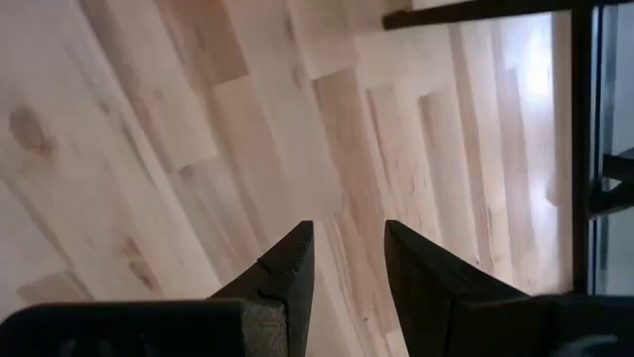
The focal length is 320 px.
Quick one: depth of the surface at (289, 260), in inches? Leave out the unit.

2.9

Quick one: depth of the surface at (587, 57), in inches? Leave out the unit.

12.5

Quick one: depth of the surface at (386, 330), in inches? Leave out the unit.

14.2

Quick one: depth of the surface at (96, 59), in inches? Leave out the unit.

8.4

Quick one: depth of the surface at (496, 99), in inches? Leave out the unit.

12.6

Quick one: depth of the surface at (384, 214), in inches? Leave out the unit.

12.5

